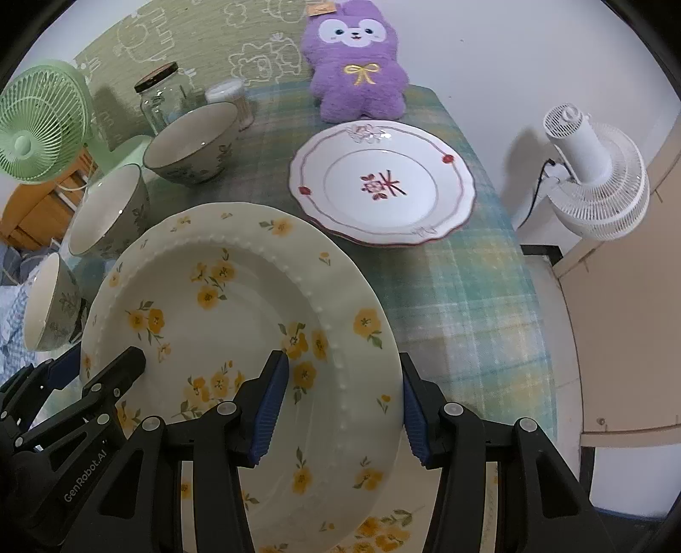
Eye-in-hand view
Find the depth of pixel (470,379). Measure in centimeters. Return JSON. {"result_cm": 17.6}
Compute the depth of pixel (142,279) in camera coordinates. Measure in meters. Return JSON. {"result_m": 0.126}
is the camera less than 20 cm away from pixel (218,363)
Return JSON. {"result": true}
